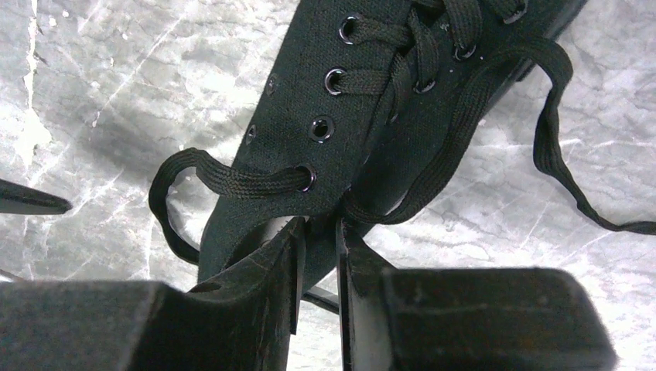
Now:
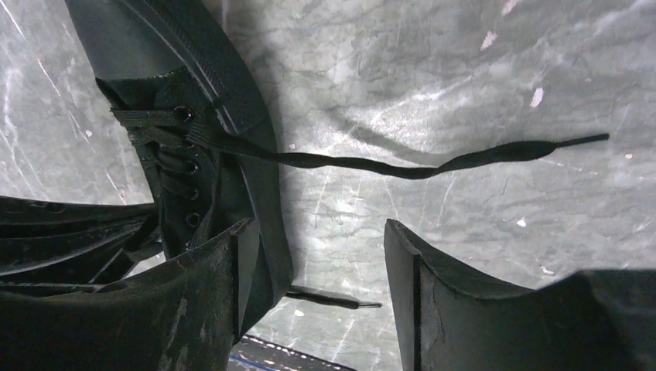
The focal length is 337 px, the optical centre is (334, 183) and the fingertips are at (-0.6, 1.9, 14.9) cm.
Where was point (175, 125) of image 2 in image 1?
[498, 12]
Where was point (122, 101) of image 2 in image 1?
out of view
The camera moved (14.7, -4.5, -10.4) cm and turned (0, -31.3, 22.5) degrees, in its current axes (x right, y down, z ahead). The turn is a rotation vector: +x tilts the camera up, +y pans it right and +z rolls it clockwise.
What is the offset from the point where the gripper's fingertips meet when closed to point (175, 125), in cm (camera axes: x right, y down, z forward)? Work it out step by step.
Match in image 1: (498, 12)
Lens distortion: small
With the camera's turn undone = (498, 12) rotated by (0, 31.3, -22.5) degrees = (691, -199)
Shift in x = 691 - 175 = 516 px
Pixels from centre = 691 - 334 = 357 px
Depth = (focal length * move right - pixels from centre * move ahead) / shift = (337 * 14.7 - 357 * (-10.4)) / 516 = (4953.9 - (-3712.8)) / 516 = 8666.7 / 516 = 16.8 cm
Right of the camera = (x - centre x) * depth / focal length = (175 - 334) * 16.8 / 337 = -7.9 cm
Down from the camera = (y - centre y) * depth / focal length = (125 - 183) * 16.8 / 337 = -2.9 cm
From the fingertips = (right, down, depth) - fingertips = (-7.9, -2.9, 16.8) - (-0.6, 1.9, 14.9) = (-7.3, -4.8, 1.9) cm
Between the fingers? no
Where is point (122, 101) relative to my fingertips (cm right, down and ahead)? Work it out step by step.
Match in image 1: out of view, so can't triangulate
Depth by eye ~ 17.3 cm
Right of the camera = (x - centre x) * depth / focal length = (122 - 334) * 17.3 / 337 = -10.9 cm
Down from the camera = (y - centre y) * depth / focal length = (101 - 183) * 17.3 / 337 = -4.2 cm
From the fingertips = (right, down, depth) - fingertips = (-10.9, -4.2, 17.3) - (-0.6, 1.9, 14.9) = (-10.3, -6.1, 2.4) cm
Between the fingers? no
